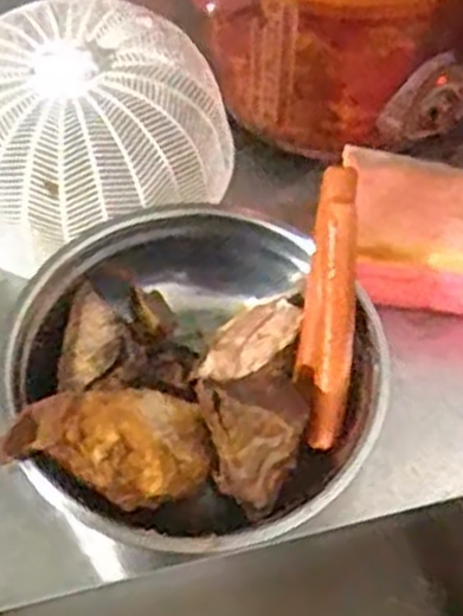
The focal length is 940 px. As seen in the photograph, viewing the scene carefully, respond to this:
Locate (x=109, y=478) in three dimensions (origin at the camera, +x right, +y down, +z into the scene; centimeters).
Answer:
(-7.5, 10.4, 57.8)

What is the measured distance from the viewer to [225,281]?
69.4 centimetres

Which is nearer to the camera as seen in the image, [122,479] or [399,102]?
[122,479]

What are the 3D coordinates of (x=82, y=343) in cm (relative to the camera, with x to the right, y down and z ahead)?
(-10.3, 2.4, 64.3)

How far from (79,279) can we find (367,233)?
202 millimetres

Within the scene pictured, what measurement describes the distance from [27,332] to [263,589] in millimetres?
316

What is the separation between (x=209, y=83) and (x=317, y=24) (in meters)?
0.112

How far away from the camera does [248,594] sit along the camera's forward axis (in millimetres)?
802

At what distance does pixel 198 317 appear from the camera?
69.5cm

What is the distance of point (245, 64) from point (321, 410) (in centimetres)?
26.3

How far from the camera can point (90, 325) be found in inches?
25.60

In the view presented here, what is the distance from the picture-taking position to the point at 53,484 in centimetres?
57.0

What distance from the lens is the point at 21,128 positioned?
0.664m

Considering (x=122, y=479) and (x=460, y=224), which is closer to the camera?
(x=122, y=479)

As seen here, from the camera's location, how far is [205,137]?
0.711 metres

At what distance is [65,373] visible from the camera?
632mm

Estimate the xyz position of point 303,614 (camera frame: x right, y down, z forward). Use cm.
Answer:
(6.9, 29.7, 92.8)

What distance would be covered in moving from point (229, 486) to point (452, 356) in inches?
7.89

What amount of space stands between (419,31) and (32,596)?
1.476 ft

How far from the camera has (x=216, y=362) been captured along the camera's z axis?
0.644 m
